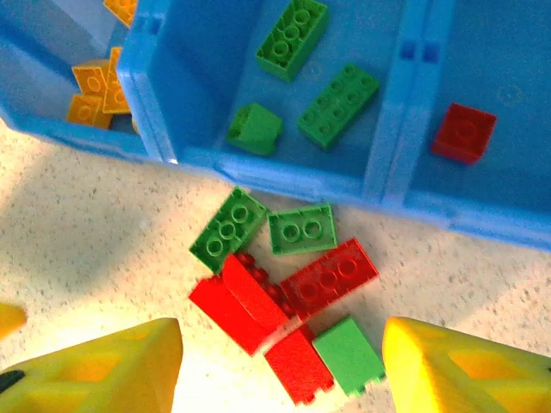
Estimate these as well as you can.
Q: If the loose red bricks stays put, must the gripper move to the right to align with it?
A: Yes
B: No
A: A: Yes
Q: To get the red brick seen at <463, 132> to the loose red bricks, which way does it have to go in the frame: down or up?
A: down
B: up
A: A: down
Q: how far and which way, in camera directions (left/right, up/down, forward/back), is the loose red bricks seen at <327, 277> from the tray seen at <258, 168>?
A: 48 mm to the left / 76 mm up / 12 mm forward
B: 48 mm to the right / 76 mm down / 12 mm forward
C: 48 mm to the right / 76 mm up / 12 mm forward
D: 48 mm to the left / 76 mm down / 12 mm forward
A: B: 48 mm to the right / 76 mm down / 12 mm forward
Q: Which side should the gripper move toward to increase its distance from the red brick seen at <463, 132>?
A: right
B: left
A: B: left
